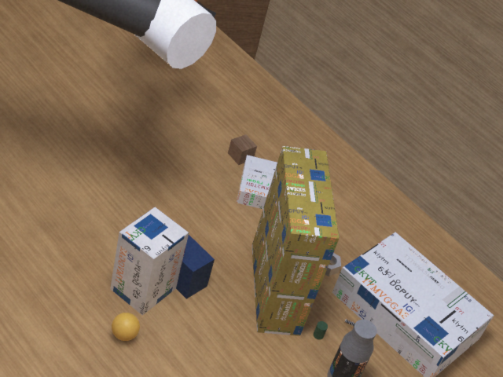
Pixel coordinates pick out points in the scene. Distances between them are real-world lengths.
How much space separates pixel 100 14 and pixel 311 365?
1.818ft

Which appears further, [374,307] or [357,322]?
[374,307]

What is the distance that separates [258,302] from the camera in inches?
52.98

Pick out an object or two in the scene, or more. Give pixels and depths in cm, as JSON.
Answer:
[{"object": "ball", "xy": [125, 326], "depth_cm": 125.7}, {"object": "bottle", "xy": [354, 351], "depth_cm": 123.9}]

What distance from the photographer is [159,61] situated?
67.64 inches

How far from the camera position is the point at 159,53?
1146 mm

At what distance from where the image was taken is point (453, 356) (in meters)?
1.347

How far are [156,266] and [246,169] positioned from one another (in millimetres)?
321

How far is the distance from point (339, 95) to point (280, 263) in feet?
6.185

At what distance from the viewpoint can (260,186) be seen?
4.929 feet

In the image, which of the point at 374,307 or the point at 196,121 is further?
the point at 196,121

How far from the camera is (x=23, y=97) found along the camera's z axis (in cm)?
157.8

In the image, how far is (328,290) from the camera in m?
1.417

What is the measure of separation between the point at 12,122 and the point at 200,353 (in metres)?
0.514

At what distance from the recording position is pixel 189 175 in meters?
1.529

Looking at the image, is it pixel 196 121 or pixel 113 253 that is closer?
pixel 113 253

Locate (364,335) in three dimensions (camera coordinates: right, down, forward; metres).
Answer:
(0.145, 0.189, 1.224)

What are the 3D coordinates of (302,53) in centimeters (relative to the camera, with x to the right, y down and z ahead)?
(16.9, -45.2, 317.9)
